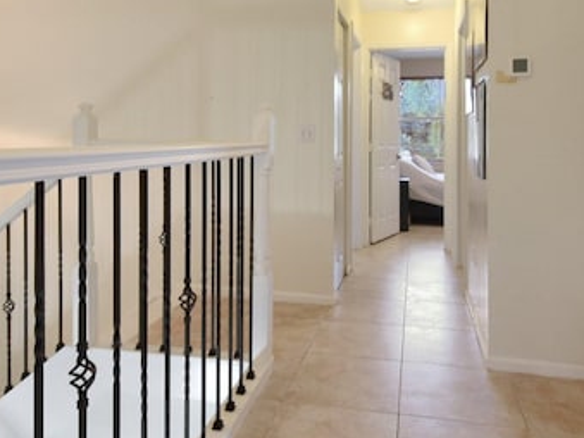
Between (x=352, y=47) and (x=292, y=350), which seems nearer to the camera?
(x=292, y=350)

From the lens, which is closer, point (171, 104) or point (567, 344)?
point (567, 344)

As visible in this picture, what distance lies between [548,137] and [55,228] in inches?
133

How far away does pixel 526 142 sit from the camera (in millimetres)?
2341

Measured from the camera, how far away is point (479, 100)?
107 inches

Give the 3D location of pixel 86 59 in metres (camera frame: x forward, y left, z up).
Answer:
(3.91, 1.53, 1.20)

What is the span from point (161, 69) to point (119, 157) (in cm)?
281

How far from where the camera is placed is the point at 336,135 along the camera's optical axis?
3641 millimetres

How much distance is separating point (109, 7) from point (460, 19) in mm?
2736

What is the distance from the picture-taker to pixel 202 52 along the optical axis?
3.66 meters

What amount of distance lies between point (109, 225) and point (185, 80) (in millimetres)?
1200

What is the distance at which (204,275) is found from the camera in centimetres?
185

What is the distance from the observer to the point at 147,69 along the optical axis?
379 cm

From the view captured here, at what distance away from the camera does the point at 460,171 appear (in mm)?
4393

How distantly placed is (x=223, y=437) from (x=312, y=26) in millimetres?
2600

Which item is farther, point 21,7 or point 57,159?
point 21,7

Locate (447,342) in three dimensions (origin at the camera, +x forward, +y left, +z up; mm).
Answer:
(2817, -842, -658)

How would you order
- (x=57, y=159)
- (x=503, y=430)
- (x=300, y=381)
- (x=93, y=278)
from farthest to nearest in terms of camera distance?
(x=93, y=278) → (x=300, y=381) → (x=503, y=430) → (x=57, y=159)

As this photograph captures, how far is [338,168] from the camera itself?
3767 millimetres

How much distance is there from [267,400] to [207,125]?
2.13 metres

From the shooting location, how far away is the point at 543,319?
2.39 m

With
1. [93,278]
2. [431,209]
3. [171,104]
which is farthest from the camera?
[431,209]

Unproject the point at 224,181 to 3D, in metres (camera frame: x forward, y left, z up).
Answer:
(3.40, 0.43, 0.25)
